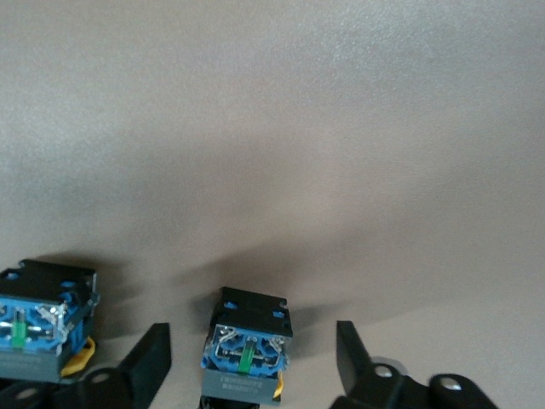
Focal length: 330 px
Which side edge of the image is the green button at (247, 351) not nearer to than the yellow cap at (79, 358), right or left?
A) left B) right
Answer: A
If the yellow cap at (79, 358) were pulled directly toward the green button at (247, 351), would it move to the left or right in the image?
A) right B) left
Answer: A
